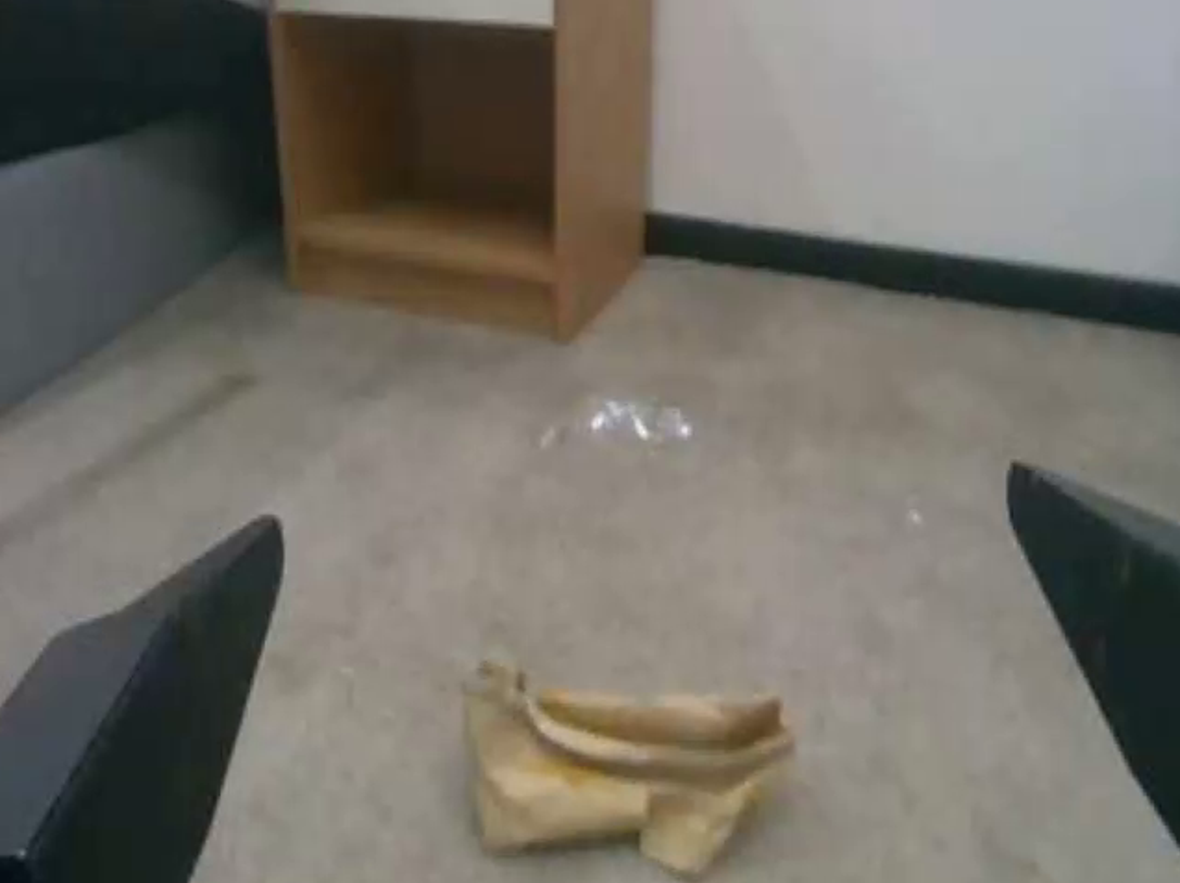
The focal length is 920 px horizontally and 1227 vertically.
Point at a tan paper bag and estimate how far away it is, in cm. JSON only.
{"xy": [665, 771], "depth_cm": 51.7}
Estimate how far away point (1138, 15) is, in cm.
106.6
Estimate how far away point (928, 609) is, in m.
0.699
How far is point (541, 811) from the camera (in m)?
0.510
